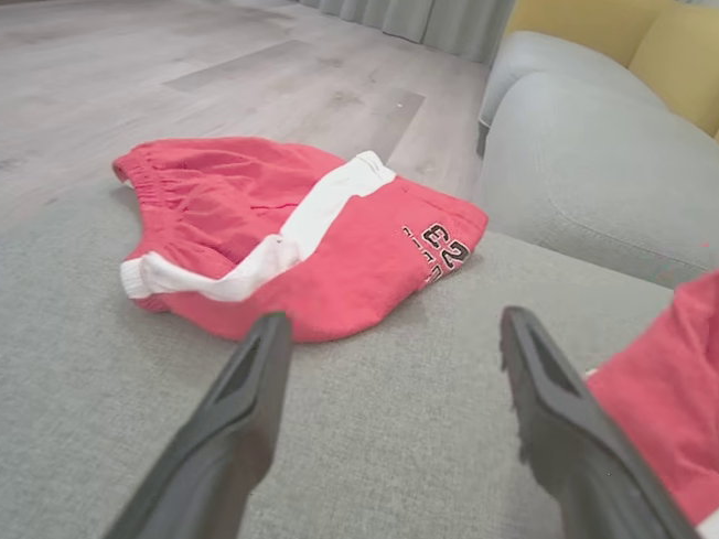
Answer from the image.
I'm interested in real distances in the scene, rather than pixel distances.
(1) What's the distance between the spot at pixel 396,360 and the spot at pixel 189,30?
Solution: approx. 242.3 centimetres
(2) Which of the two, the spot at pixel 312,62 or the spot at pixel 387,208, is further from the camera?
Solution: the spot at pixel 312,62
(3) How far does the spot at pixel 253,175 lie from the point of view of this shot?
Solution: approx. 42.5 centimetres
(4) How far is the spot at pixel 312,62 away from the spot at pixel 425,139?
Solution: approx. 79.6 centimetres
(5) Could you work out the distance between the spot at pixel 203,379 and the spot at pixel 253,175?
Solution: approx. 21.2 centimetres
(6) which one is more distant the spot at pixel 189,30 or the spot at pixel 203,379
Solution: the spot at pixel 189,30
